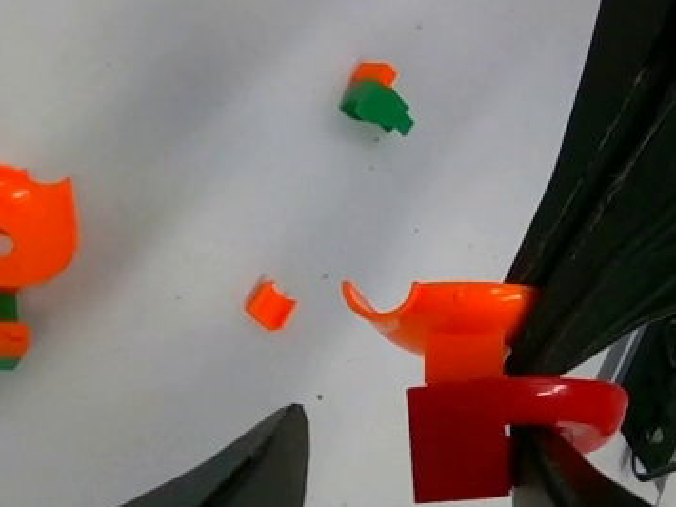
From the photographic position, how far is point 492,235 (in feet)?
1.448

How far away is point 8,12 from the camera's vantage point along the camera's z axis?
0.299 meters

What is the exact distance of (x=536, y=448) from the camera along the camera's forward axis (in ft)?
0.373

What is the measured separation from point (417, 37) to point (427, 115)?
0.147ft

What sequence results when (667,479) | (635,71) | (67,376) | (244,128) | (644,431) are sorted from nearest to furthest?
(635,71) < (67,376) < (244,128) < (644,431) < (667,479)

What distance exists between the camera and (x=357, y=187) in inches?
15.13

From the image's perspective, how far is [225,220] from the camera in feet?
1.101

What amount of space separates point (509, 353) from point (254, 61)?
250 millimetres

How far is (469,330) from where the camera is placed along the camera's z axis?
5.59 inches

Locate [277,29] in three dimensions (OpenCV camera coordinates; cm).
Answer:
(-2.8, -10.5, 37.2)

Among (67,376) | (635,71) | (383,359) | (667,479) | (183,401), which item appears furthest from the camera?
(667,479)

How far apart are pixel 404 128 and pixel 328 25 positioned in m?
0.063

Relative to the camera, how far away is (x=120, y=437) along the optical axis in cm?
29.1

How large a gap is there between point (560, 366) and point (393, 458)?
234mm

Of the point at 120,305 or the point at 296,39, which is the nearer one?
the point at 120,305

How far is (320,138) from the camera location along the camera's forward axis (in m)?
0.376

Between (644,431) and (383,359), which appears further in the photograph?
(644,431)

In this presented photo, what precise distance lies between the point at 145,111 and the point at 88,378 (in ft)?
0.364

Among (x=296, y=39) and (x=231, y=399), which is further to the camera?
(x=296, y=39)

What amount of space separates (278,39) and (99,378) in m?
0.180

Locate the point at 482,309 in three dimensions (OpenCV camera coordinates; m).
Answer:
(0.028, 0.011, 0.140)

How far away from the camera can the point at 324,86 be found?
0.383 meters

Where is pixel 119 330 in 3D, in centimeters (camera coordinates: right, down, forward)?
(-8.4, 3.0, 29.9)
